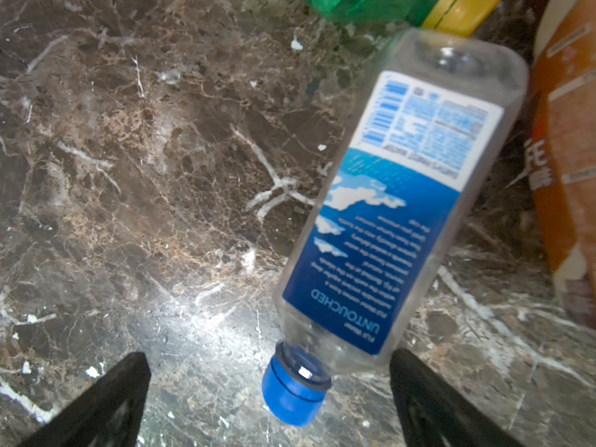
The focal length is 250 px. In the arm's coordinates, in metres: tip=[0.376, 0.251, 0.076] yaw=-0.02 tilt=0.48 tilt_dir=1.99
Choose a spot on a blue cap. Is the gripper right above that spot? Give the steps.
Blue cap: at (292, 396)
Spot straight below the gripper: (276, 336)
Offset right in the picture ≈ 0.008 m
Offset up in the picture ≈ -0.022 m
Picture right, in the arm's axes = (cos(yaw), sin(yaw)) = (cos(-0.02), sin(-0.02)) = (1.000, -0.020)
Picture up, in the arm's axes = (-sin(yaw), cos(yaw)) = (0.020, 1.000)
Move = offset right × picture right + offset up × picture up = 0.008 × (1.000, -0.020) + (-0.022) × (0.020, 1.000) = (0.008, -0.022) m
New position = tip + move = (0.376, 0.251) + (0.008, -0.022) = (0.384, 0.229) m
Length of the move = √(0.008² + (-0.022)²) = 0.023 m
Lined up (within 0.02 m)? 0.023 ≥ 0.02, so no
